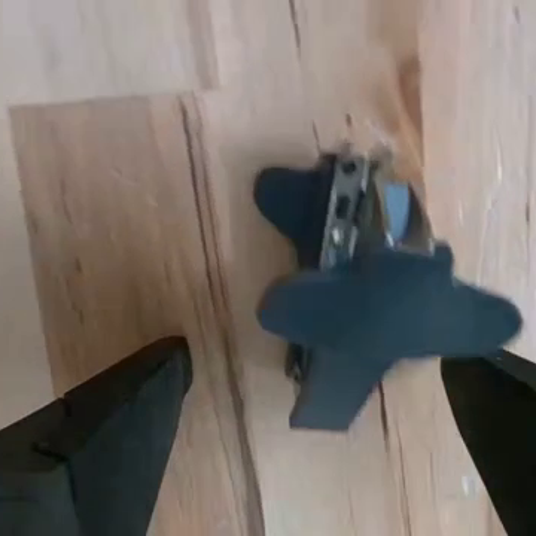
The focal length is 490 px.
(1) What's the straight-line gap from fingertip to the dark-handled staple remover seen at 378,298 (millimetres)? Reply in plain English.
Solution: The dark-handled staple remover seen at 378,298 sits 45 millimetres from the gripper's fingertips.
